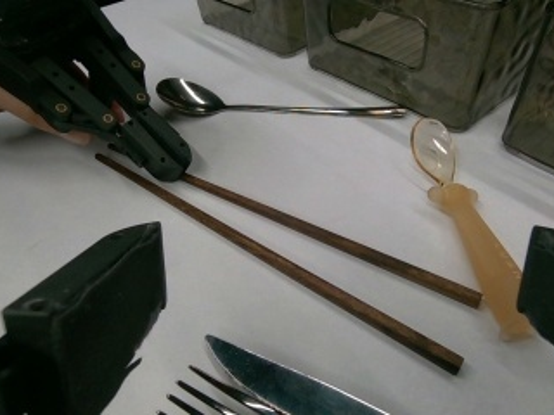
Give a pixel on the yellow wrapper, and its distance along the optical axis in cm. not in frame
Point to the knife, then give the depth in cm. (283, 381), 14.0 cm
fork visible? yes
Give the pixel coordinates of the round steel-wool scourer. no round steel-wool scourer visible
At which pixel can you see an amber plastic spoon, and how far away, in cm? (471, 234), 16.3 cm
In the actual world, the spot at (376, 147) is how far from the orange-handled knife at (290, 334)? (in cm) not in the image
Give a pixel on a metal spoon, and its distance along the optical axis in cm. (196, 95), 28.7 cm
